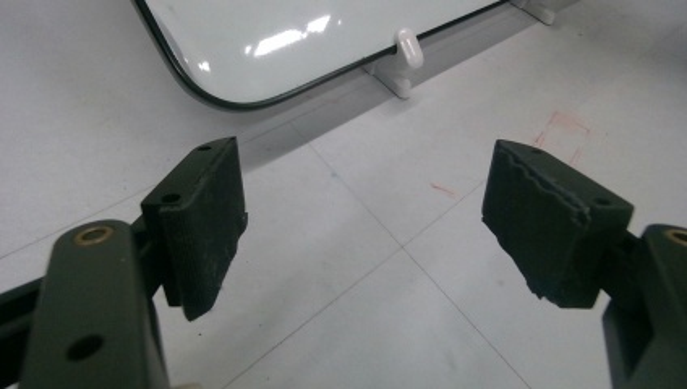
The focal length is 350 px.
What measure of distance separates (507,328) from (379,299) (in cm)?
5.6

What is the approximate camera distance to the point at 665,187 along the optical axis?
0.684 feet

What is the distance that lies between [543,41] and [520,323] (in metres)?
0.231

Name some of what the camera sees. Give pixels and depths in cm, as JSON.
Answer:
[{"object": "white table", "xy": [365, 323], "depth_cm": 14.2}]

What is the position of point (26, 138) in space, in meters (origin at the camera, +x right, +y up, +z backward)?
(-0.152, 0.027, -0.168)

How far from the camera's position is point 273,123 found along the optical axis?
0.193m

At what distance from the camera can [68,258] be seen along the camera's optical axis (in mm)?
64

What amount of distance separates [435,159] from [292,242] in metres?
0.092

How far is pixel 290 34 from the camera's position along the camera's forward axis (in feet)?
0.529

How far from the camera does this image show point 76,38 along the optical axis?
209 mm

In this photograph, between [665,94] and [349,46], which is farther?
[665,94]

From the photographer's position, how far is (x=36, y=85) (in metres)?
0.186

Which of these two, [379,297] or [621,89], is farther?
[621,89]

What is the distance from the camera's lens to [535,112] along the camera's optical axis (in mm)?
229

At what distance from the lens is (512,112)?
22.5 centimetres

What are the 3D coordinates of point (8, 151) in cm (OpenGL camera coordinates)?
(-15.6, 2.0, -16.3)

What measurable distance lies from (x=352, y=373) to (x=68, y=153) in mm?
164

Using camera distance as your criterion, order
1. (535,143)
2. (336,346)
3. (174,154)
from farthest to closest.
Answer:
1. (535,143)
2. (174,154)
3. (336,346)
